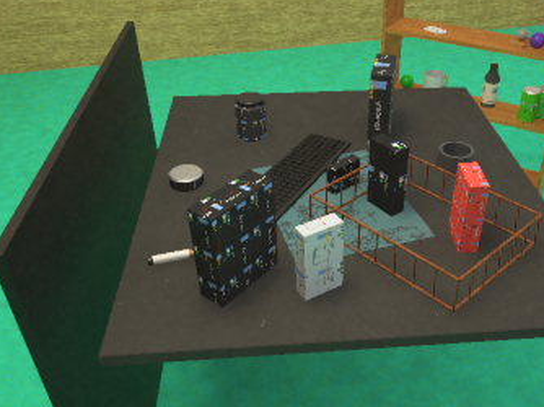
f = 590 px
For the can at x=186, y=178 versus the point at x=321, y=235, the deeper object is the can at x=186, y=178.
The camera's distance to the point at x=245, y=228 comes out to 3.7 ft.
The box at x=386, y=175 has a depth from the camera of 4.3 ft.
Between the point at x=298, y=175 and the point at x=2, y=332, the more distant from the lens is the point at x=2, y=332.
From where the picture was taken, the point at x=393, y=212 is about 4.5 ft away.
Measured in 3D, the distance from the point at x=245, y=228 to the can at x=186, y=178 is 1.4 ft.
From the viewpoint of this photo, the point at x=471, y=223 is 3.9 ft away.
